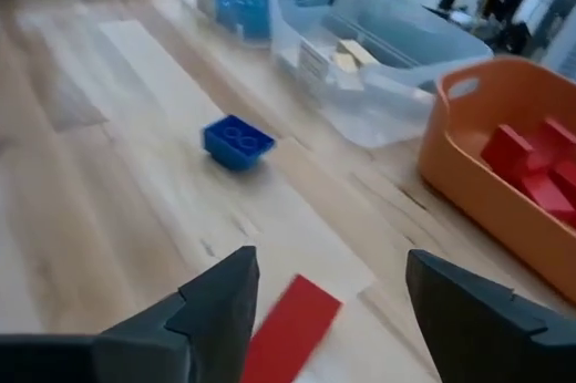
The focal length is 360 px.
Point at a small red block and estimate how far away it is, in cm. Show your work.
Position in the image: (537, 187)
Edges: (527, 176), (570, 218)
Size in pixels = √((570 - 527)² + (218 - 176)²) = 60 px
Actual size ≈ 4.4 cm
Distance from the camera = focal length · actual size / size in pixels = 360 · 4.4 / 60 = 26.4 cm
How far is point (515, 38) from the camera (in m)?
2.942
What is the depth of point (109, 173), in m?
0.261
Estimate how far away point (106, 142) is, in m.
0.283
